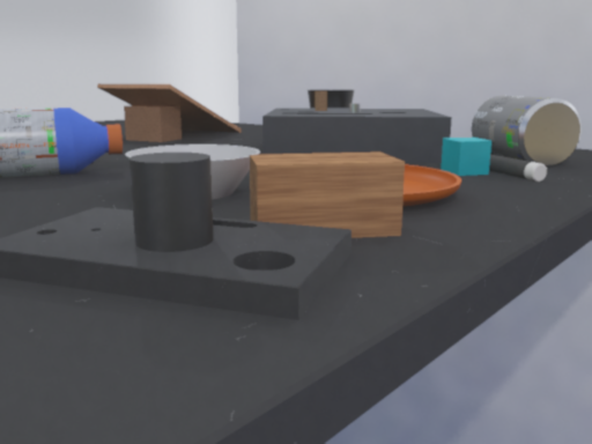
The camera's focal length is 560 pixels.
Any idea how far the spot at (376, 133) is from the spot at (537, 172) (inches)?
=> 7 inches
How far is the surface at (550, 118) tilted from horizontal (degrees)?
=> 90°
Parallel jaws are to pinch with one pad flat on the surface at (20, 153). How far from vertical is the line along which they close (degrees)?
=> 79°
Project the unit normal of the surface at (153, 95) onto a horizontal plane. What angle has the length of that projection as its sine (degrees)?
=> 21°
